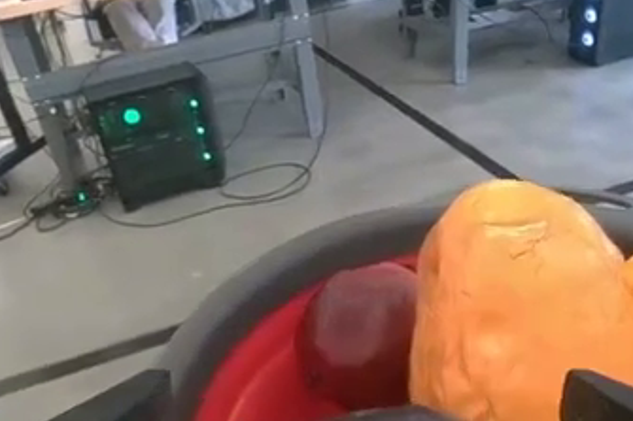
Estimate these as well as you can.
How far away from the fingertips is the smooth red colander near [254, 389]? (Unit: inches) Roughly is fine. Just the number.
4
